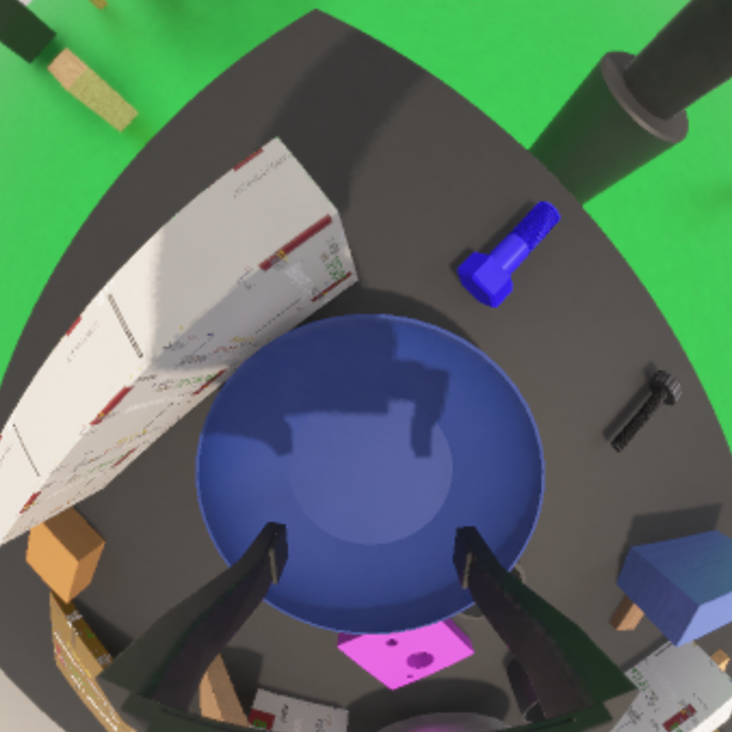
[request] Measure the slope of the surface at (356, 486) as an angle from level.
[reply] about 0 deg
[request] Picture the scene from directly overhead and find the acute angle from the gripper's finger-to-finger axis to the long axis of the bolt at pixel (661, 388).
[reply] about 43 deg
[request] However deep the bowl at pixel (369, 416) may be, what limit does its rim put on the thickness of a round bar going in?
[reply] about 16.6 cm
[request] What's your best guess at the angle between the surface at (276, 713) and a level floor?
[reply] about 90 deg
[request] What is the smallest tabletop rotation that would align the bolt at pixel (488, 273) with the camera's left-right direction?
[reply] about 46 deg
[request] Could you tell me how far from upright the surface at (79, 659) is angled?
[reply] about 70 deg
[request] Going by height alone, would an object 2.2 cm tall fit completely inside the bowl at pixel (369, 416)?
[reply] yes
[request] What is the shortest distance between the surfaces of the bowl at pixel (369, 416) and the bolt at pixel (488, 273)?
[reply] about 3.2 cm
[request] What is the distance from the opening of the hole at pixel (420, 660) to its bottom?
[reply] about 1.3 cm
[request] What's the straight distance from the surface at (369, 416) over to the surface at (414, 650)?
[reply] about 16.9 cm
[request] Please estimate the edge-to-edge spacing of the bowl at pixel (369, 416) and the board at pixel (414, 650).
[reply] about 1.9 cm
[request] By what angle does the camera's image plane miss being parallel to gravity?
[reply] about 86 deg
